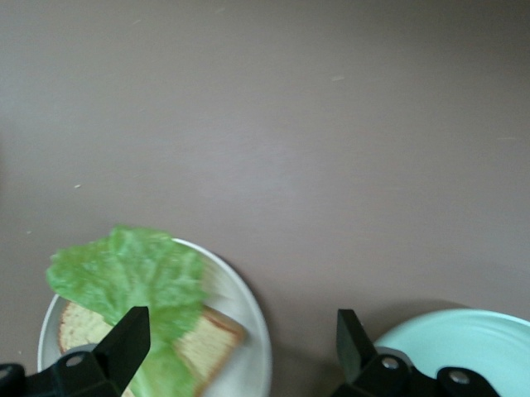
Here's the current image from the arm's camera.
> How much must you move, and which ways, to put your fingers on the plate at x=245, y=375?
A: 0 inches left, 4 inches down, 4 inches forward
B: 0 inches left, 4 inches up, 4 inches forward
A
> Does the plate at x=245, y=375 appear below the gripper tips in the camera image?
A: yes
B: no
A
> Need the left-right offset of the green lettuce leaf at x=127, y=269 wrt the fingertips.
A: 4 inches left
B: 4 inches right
A
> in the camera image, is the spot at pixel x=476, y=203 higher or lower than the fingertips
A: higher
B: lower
A
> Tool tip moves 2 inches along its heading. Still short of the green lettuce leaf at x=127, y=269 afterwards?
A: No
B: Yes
B
